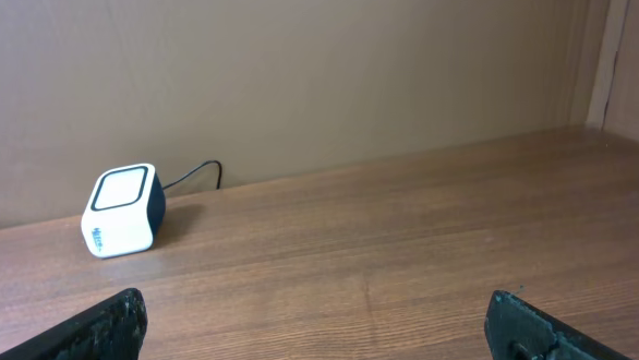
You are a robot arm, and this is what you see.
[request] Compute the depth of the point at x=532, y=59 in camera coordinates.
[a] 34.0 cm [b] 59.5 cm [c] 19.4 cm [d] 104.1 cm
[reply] [b] 59.5 cm
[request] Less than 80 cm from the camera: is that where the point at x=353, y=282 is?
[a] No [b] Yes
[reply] [b] Yes
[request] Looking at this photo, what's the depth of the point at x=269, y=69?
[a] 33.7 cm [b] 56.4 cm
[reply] [b] 56.4 cm
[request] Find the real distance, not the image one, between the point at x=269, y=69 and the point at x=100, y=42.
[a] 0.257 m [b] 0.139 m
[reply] [a] 0.257 m
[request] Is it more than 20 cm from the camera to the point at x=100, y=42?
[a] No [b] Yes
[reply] [b] Yes
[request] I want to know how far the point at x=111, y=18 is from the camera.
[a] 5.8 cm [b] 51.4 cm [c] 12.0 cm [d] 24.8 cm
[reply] [b] 51.4 cm
